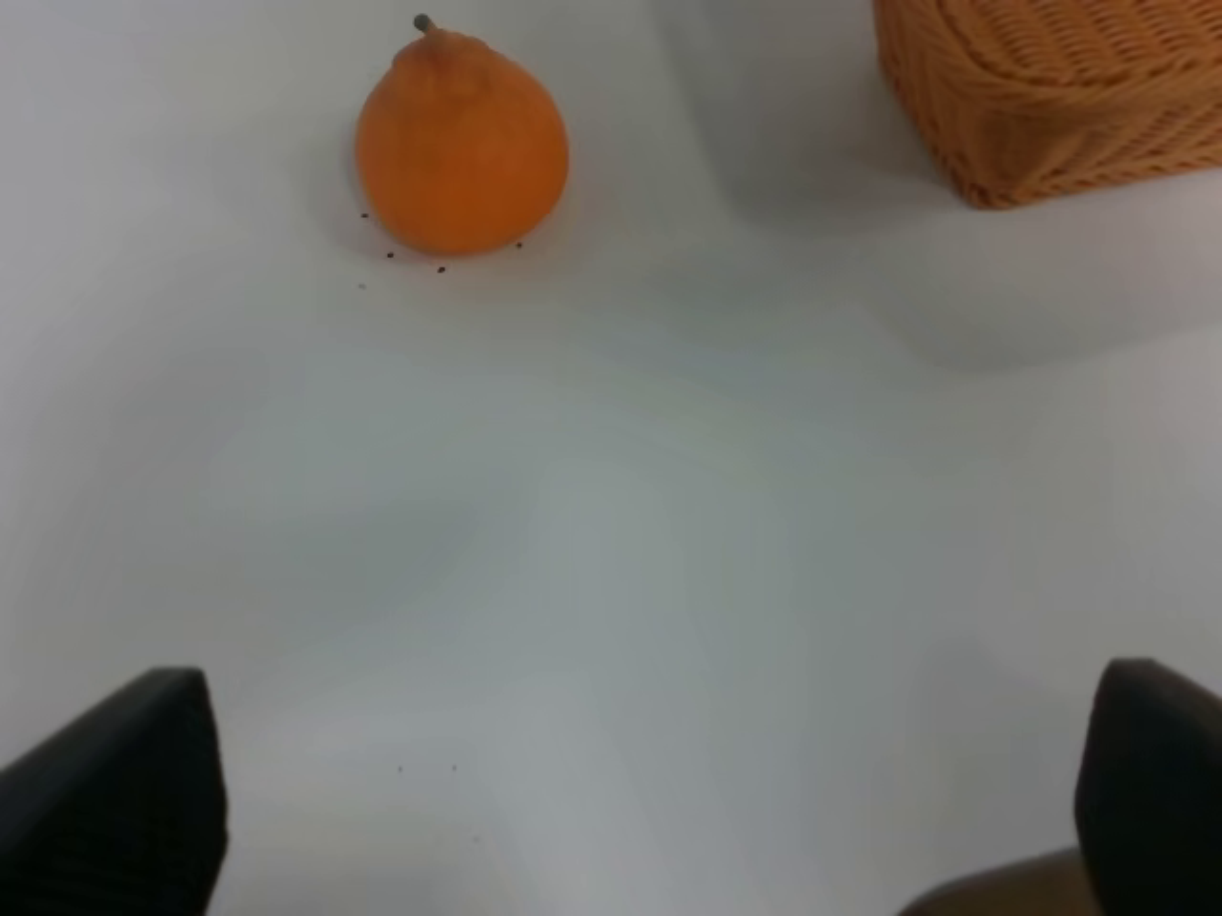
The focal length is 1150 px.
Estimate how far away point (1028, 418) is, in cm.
41.7
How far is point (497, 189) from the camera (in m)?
0.436
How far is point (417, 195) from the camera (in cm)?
43.8
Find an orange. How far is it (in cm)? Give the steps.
Location: (461, 145)
Edge pixels: (367, 98), (553, 208)
Size in the image = sqrt((553 - 367)^2 + (208 - 98)^2) = 216 px
Actual size: about 8.0 cm
Depth = focal length * actual size / size in the image = 1150 * 8.0 / 216 = 42.6 cm
